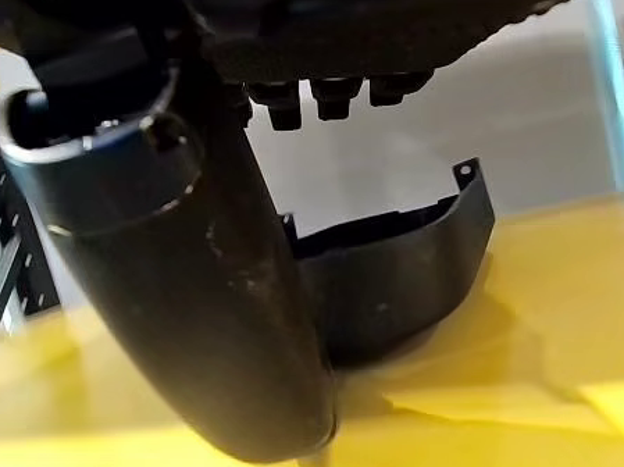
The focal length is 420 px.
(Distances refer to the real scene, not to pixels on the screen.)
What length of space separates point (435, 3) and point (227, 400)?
74 mm

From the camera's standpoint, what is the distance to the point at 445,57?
6.6 centimetres

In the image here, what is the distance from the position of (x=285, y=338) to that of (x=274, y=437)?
0.023 m

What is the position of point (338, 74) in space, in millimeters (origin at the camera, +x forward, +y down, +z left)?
(78, -30, -5)

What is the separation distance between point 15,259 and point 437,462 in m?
0.676

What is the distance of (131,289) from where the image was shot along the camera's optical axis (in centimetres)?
6.5

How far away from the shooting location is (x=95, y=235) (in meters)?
0.061

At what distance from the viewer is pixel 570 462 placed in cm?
8.5

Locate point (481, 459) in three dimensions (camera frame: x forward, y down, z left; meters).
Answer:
(0.091, 0.048, -0.036)

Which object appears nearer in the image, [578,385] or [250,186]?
[250,186]

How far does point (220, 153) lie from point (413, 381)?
97mm

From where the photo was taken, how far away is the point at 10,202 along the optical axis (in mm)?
590

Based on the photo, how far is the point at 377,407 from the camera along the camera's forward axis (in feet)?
0.392

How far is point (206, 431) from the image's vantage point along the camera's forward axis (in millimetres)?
86

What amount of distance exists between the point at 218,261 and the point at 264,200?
1.4 cm

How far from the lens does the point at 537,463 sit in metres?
0.086

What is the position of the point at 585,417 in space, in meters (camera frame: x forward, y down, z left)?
(0.095, 0.040, -0.060)

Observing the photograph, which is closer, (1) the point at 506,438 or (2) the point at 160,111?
(2) the point at 160,111

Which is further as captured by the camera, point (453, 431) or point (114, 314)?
point (453, 431)

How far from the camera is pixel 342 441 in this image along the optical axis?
104 mm

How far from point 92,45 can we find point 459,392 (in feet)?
0.380
